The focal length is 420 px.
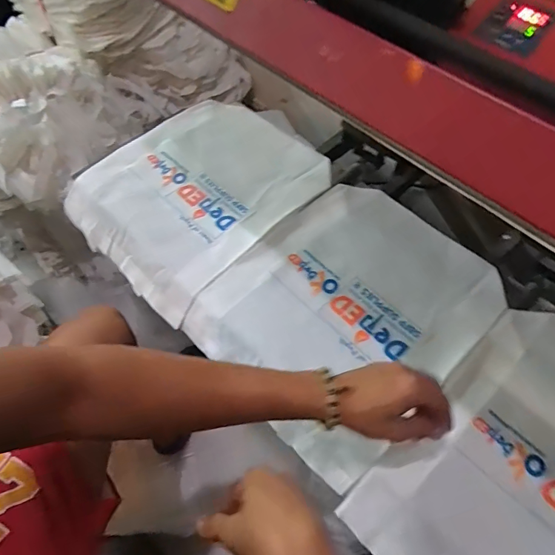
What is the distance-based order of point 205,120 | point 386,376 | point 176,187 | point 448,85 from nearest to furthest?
point 448,85, point 386,376, point 176,187, point 205,120

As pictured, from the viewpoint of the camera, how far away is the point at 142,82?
42.35 inches

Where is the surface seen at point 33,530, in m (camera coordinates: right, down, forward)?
(-0.268, 0.278, 0.461)

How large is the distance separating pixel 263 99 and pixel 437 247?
2.637 ft

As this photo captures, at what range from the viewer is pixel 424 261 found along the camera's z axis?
66.3cm

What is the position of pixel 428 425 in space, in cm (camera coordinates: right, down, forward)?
(15.7, 15.5, 43.9)

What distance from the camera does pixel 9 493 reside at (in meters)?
0.47

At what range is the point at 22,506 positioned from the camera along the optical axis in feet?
1.54

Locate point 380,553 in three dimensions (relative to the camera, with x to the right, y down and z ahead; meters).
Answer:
(0.120, 0.322, 0.491)

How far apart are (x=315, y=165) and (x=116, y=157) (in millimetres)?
370

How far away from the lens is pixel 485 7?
601 millimetres

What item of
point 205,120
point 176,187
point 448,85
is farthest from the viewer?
point 205,120

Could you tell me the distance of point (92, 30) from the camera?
991mm

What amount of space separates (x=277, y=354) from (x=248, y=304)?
87mm

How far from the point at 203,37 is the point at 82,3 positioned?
0.29 metres

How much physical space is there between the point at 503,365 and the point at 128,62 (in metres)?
1.04

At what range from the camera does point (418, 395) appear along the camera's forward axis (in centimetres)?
42.2

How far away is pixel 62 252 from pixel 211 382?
920mm

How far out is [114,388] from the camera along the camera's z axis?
371 millimetres

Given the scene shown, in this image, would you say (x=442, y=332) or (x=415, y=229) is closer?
(x=442, y=332)

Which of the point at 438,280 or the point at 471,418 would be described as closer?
the point at 471,418

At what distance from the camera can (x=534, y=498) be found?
0.48 m
